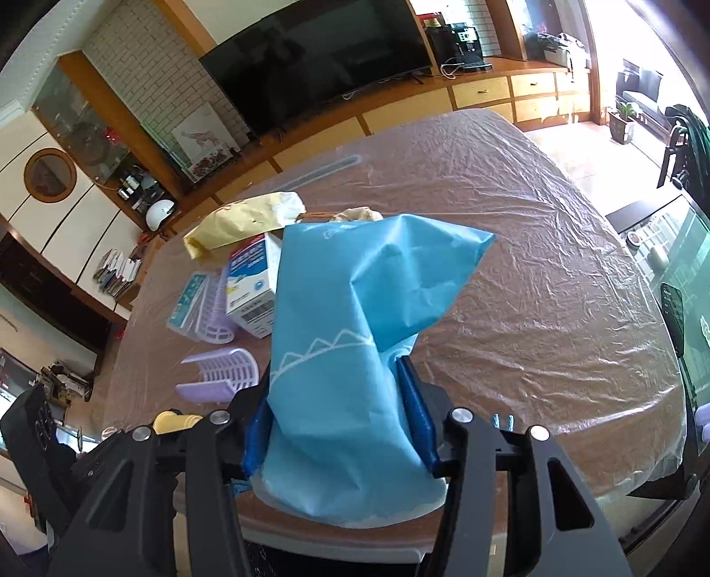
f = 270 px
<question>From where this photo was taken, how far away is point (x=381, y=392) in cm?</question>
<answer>7.4</answer>
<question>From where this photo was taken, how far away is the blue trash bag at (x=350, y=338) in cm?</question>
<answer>8.0</answer>
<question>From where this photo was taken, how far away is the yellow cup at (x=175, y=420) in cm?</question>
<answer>16.0</answer>
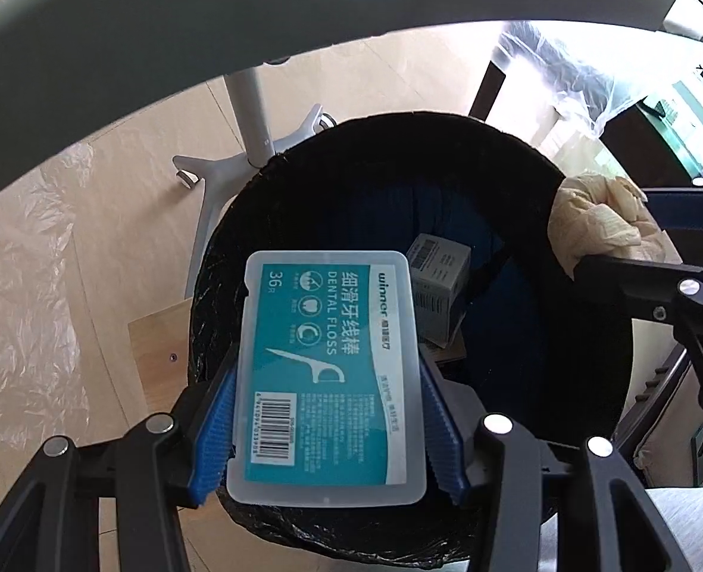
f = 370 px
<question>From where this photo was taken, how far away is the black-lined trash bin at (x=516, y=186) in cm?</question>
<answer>19.2</answer>
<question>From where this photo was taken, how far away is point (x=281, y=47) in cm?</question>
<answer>6.0</answer>
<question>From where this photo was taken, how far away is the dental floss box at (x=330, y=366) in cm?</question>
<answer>9.5</answer>
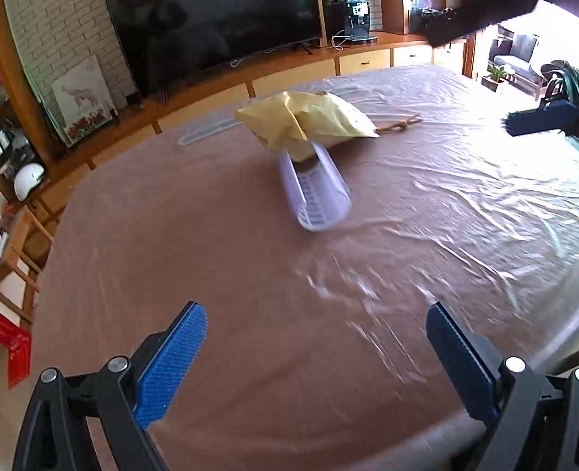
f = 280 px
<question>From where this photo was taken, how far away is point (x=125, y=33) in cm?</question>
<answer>104.9</answer>
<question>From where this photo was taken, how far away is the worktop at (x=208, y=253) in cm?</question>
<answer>21.1</answer>
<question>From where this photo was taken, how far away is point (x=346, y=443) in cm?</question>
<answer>11.3</answer>
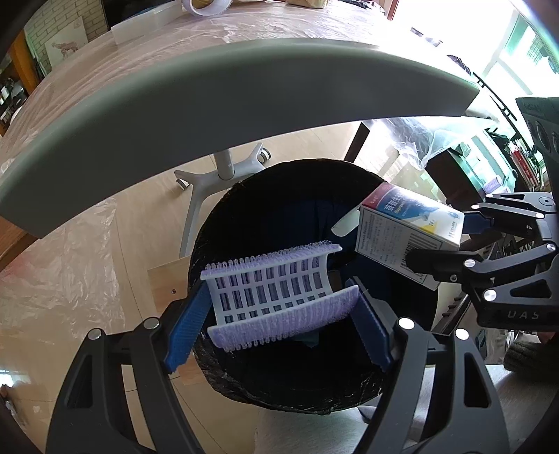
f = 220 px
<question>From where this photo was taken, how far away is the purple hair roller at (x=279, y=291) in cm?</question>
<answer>10.0</answer>
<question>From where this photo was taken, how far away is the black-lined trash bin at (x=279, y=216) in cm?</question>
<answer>21.7</answer>
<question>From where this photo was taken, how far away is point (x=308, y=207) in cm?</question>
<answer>21.8</answer>
